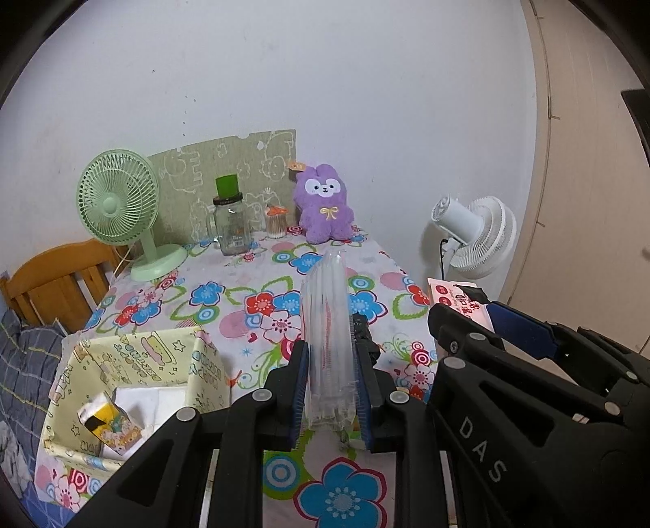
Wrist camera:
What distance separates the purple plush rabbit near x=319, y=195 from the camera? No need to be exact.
58 centimeters.
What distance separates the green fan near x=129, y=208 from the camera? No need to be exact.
36 centimeters.
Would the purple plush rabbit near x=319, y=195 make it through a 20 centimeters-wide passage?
Yes.
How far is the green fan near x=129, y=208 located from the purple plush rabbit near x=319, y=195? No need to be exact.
44 centimeters.
